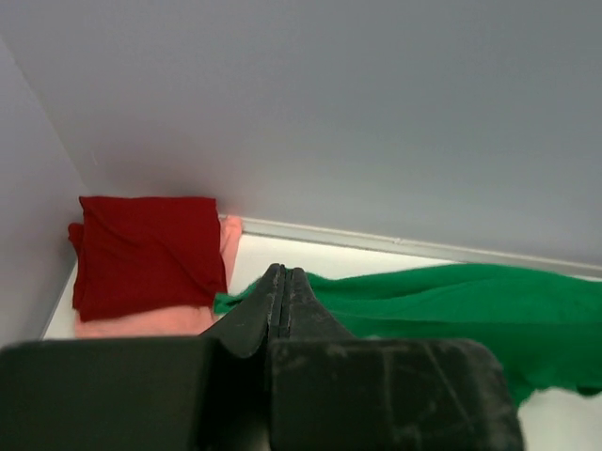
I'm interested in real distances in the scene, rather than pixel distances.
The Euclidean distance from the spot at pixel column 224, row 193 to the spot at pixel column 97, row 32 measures 31.3 centimetres.
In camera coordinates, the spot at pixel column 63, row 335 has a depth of 56.7 centimetres.
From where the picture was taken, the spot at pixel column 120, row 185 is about 68.1 centimetres away.
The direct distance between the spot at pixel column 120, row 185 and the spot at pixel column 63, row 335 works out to 27.5 centimetres.
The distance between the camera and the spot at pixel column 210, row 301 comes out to 59.0 centimetres.
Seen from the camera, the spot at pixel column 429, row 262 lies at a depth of 74.4 centimetres.
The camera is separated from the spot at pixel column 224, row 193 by 67.8 centimetres.
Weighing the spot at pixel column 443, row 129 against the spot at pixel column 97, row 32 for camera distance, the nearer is the spot at pixel column 97, row 32.
